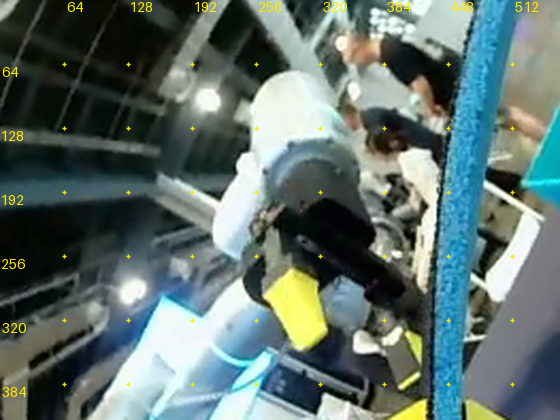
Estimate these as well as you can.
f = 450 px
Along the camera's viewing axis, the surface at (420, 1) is 6.88 meters out.
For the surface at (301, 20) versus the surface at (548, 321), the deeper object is the surface at (301, 20).
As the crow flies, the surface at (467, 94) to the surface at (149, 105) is 6.78 meters.
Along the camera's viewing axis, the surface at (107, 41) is 5.20 meters out.
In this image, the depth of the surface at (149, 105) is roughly 6.36 meters.
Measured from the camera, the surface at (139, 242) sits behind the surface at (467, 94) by 7.01 meters.
